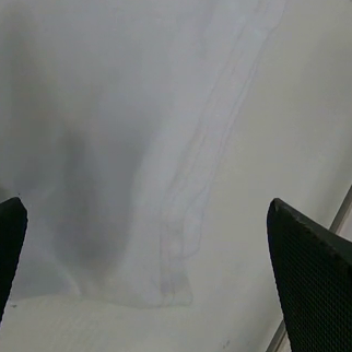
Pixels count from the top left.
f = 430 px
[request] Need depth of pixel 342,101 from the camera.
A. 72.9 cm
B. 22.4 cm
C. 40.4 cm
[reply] C
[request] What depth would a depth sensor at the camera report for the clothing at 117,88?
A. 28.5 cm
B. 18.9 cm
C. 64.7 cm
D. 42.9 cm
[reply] B
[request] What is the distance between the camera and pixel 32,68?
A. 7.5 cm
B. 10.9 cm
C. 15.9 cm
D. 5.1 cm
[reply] C
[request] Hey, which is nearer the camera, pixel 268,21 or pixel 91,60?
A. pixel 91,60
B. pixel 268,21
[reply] A
